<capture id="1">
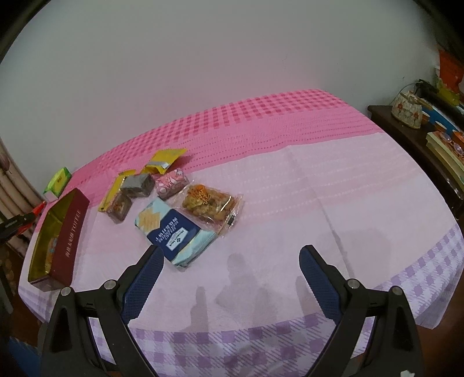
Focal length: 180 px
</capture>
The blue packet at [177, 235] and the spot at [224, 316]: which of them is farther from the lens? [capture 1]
The blue packet at [177, 235].
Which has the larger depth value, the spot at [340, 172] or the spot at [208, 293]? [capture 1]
The spot at [340, 172].
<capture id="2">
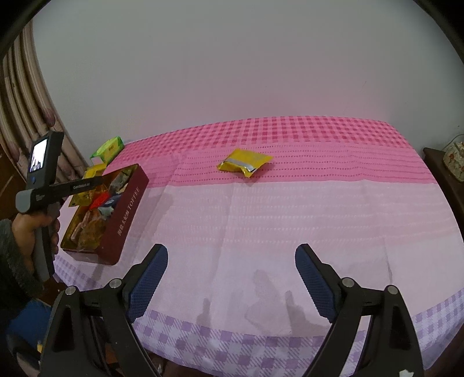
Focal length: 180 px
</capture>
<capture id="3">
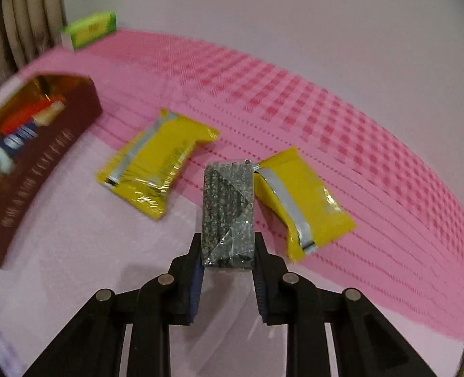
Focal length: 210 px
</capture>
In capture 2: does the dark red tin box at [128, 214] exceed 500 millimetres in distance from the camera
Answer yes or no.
No.
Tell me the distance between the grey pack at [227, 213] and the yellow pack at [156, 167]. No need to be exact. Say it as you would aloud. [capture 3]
Eighty-seven millimetres.
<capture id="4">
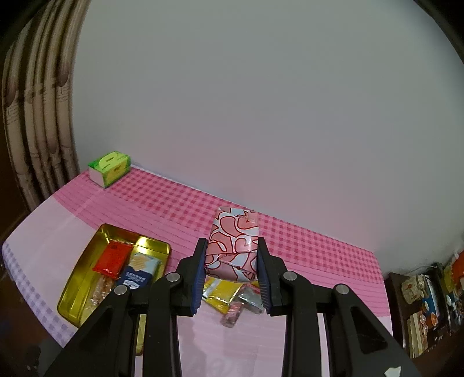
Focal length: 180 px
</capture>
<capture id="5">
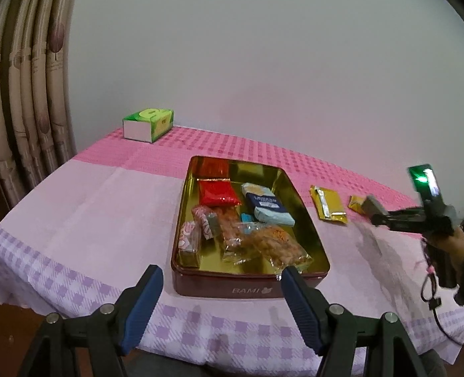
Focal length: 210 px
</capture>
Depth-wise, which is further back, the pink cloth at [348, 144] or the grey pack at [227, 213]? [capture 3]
The pink cloth.
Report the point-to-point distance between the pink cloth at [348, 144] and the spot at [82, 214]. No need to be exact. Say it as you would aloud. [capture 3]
Three hundred nine millimetres.
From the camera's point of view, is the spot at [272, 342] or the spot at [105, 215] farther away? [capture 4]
The spot at [105, 215].
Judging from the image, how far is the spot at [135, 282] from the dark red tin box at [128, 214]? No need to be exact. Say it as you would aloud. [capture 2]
Two hundred eighty-eight millimetres.
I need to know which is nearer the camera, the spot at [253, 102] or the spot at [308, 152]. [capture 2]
The spot at [308, 152].
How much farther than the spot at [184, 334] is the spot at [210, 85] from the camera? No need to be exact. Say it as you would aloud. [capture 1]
Three hundred six millimetres.
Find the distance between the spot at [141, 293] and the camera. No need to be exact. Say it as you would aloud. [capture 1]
Seventy-three millimetres.
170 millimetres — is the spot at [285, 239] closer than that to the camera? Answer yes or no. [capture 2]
No.
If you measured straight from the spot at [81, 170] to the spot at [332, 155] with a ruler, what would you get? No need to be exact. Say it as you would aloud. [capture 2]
One thousand two hundred eighty-eight millimetres.
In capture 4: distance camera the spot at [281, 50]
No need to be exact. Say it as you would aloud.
Three hundred eight millimetres.
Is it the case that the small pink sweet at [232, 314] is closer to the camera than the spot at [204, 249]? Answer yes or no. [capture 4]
No.
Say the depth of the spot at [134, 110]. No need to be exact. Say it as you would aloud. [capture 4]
Four hundred eighty-two millimetres.
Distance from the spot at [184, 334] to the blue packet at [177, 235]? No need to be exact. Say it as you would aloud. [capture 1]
One hundred thirteen millimetres.
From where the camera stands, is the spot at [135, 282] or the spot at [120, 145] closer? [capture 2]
The spot at [135, 282].
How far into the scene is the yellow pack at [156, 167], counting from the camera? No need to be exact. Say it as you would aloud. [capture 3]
One hundred sixty-five millimetres.
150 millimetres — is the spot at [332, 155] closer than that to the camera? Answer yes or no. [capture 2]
No.
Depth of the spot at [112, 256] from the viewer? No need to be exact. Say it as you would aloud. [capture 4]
Two hundred ninety-five millimetres.
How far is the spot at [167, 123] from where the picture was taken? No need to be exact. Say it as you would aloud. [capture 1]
Five hundred four millimetres.
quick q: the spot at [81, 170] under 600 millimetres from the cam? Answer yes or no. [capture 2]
No.
